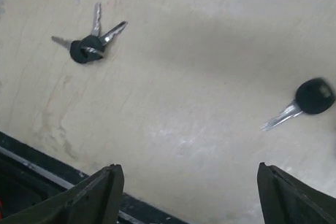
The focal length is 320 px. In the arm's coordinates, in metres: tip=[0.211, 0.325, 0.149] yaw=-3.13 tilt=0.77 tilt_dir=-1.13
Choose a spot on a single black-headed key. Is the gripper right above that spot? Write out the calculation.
Single black-headed key: at (310, 97)
Going straight down, the gripper lands at: (251, 124)
Error right in the image ≈ 0.047 m
Error up in the image ≈ 0.025 m
Image right, in the arm's axes = (cos(yaw), sin(yaw)) = (cos(-3.13), sin(-3.13)) = (-1.000, -0.012)
Image up, in the arm's axes = (-sin(yaw), cos(yaw)) = (0.012, -1.000)
Move = error right × image right + error up × image up = 0.047 × (-1.000, -0.012) + 0.025 × (0.012, -1.000) = (-0.047, -0.026) m
New position = tip + move = (0.211, 0.325) + (-0.047, -0.026) = (0.164, 0.299) m
Distance to move = √((-0.047)² + (-0.026)²) = 0.054 m
Lined up (within 0.02 m)? 0.054 ≥ 0.02, so no
